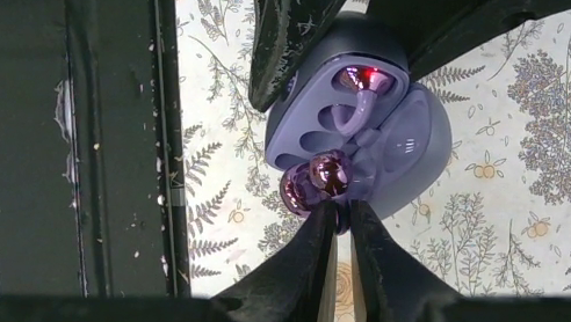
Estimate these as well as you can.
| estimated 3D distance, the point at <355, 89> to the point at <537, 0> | 0.050 m. |
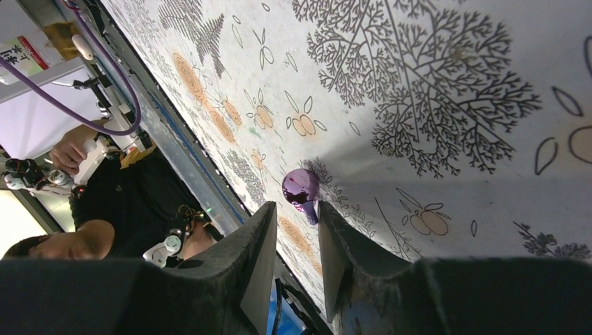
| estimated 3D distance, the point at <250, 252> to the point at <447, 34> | 0.071 m. |
